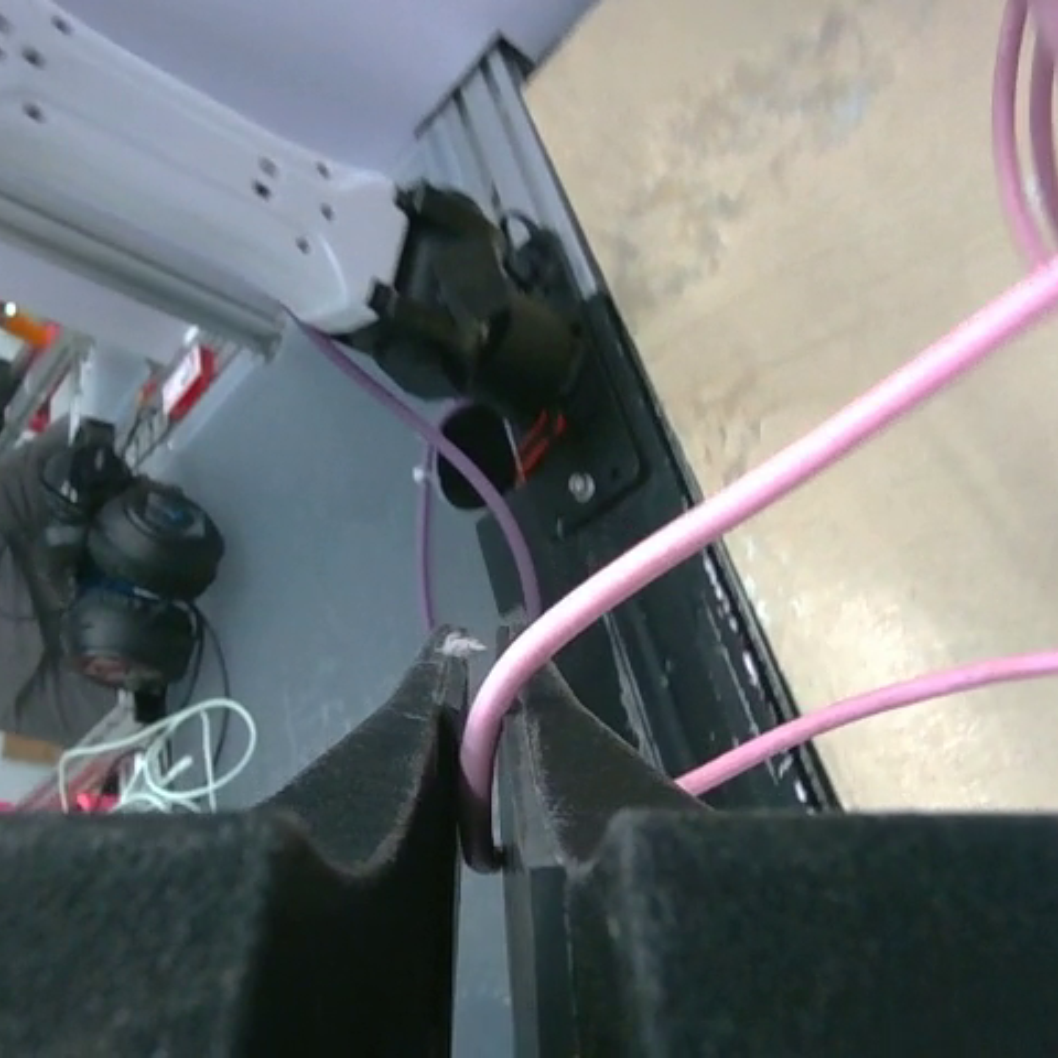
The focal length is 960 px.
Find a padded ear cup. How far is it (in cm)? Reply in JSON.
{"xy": [126, 633], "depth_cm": 73.3}
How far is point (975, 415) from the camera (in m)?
0.373
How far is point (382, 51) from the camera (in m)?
0.684
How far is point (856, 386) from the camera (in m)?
0.415
